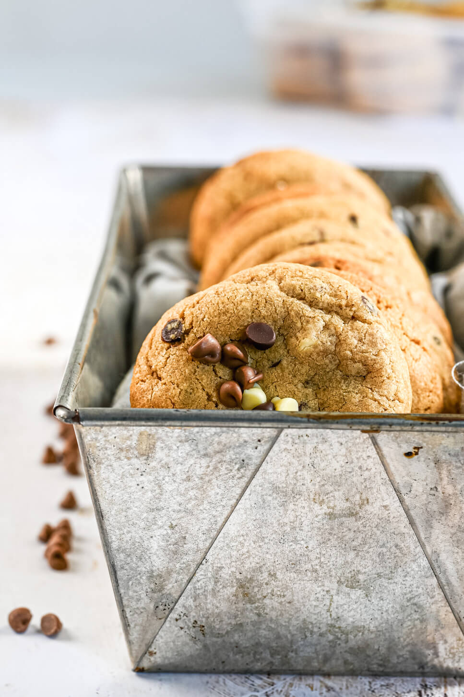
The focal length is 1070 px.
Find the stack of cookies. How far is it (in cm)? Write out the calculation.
Position in the image: (298, 301)
Edge pixels: (170, 309), (446, 321)
Size in the image = √((446 - 170)² + (321 - 309)²) = 276 px
Actual size ≈ 7.4 cm
Distance = focal length × actual size / size in the image = 1070 × 7.4 / 276 = 28.7 cm
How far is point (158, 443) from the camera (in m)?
0.26
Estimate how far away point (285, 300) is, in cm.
27.8
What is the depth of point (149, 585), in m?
0.29
